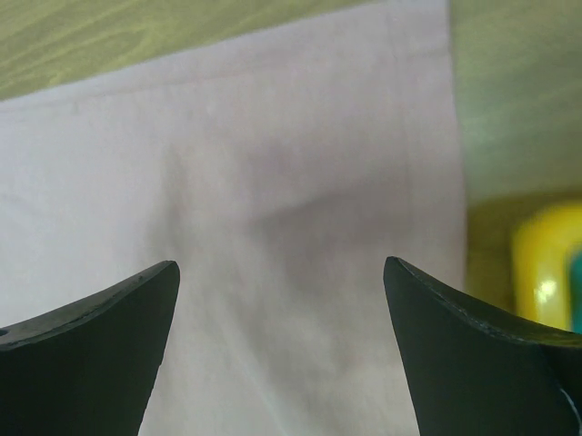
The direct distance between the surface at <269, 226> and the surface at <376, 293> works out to 70 mm.
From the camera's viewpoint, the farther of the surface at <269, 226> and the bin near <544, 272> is the surface at <269, 226>.
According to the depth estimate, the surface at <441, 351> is 93 mm from the camera.
